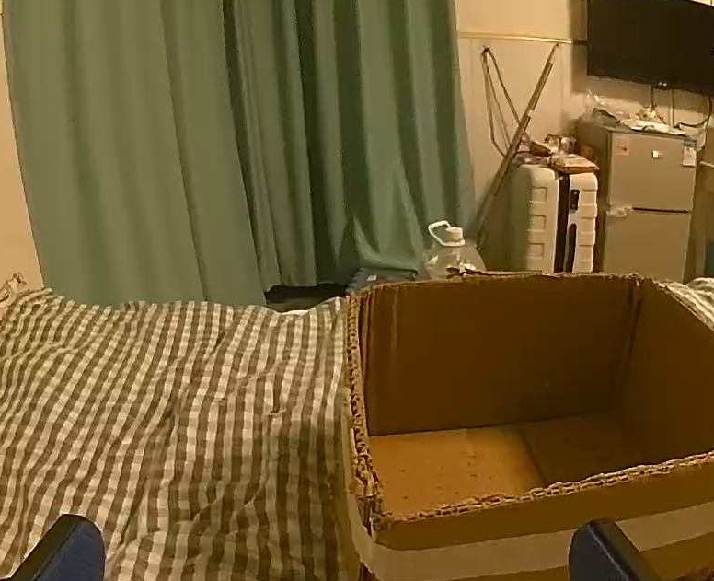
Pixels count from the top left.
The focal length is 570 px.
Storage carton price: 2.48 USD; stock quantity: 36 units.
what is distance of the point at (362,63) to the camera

approximately 2.189m

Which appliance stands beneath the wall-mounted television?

A small refrigerator

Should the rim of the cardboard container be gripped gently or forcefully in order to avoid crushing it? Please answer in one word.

Gently

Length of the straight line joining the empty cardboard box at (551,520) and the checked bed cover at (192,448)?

approximately 0.342m

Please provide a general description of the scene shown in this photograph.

The photograph shows a warmly lit room with a checked fabric spread across the foreground and an open, empty cardboard box on the right. Long green curtains hang in the background. A pale suitcase, a small two-door refrigerator and a dark wall-mounted screen are visible towards the right.

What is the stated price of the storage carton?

2.48 USD

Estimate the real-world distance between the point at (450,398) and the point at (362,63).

approximately 1.986m

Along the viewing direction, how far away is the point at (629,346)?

approximately 0.475m

